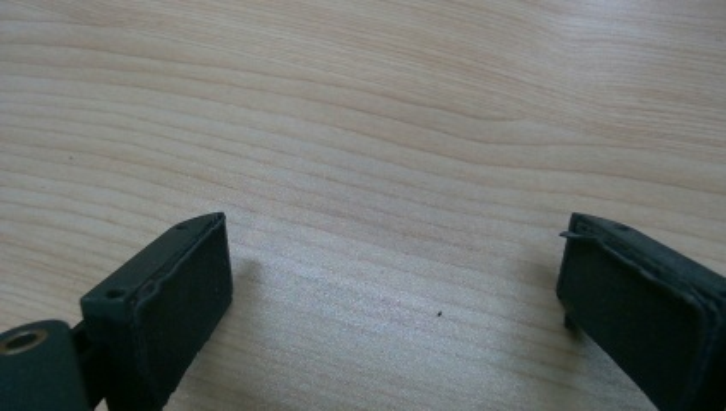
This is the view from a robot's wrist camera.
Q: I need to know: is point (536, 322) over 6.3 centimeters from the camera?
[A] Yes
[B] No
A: A
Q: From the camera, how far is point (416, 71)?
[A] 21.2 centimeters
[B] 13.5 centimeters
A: B
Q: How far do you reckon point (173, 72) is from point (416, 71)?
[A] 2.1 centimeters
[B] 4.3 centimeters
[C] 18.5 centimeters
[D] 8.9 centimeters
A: D
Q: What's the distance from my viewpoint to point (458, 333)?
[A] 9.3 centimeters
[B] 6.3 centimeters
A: A
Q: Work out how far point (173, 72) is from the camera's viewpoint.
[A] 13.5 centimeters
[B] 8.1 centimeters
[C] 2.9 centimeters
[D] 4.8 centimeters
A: A
